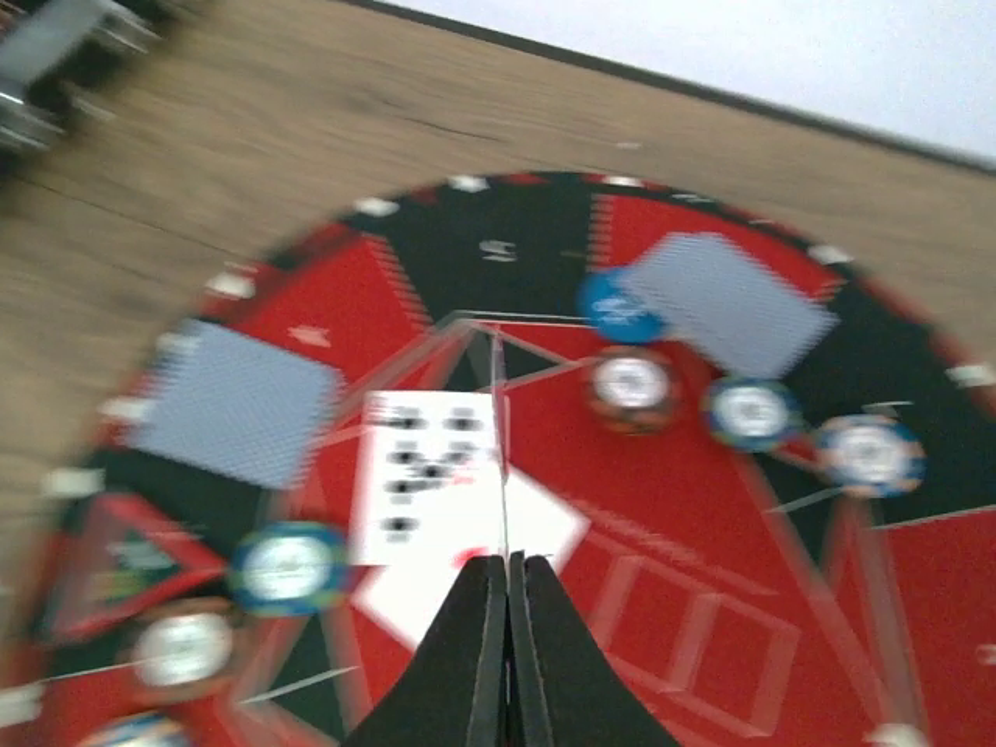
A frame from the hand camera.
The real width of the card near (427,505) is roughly 2.7 inches.
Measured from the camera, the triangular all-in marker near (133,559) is 10.7 inches away.
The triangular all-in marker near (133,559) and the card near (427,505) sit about 5.3 inches from each other.
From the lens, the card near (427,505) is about 11.2 inches away.
